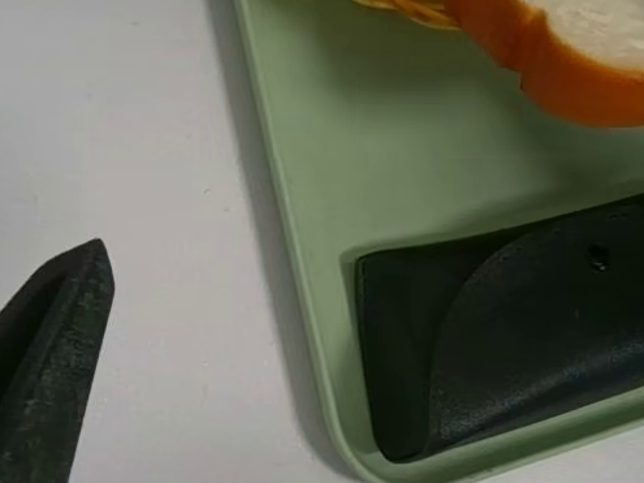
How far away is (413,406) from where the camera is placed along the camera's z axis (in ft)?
0.886

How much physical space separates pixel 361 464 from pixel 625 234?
12.6cm

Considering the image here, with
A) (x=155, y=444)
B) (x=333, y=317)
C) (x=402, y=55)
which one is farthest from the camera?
(x=402, y=55)

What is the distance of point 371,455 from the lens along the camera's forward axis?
0.952ft

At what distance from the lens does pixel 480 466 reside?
300mm

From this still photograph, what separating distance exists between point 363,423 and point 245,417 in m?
0.042

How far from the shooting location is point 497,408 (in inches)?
10.62

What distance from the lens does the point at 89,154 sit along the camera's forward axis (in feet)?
0.914

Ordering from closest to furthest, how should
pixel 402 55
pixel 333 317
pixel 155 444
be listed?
pixel 155 444 < pixel 333 317 < pixel 402 55

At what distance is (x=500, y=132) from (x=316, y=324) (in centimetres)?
10.9

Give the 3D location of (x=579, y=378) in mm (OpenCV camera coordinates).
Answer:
(88, 47, 281)

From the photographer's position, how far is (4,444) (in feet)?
0.270

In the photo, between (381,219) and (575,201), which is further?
(575,201)

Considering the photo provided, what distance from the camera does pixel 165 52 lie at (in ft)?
0.956

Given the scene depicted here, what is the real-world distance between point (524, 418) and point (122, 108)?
170 millimetres

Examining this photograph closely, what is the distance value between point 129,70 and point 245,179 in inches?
2.06

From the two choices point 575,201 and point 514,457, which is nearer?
point 514,457

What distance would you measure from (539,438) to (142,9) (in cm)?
21.0

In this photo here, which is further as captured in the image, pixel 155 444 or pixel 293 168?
pixel 293 168

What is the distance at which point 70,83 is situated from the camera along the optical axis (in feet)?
0.919

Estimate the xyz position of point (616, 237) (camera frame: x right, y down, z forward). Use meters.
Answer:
(0.107, -0.001, 0.301)

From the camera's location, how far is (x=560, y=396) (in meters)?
0.279

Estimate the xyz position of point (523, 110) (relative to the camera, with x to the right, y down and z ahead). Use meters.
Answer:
(0.080, -0.052, 0.332)
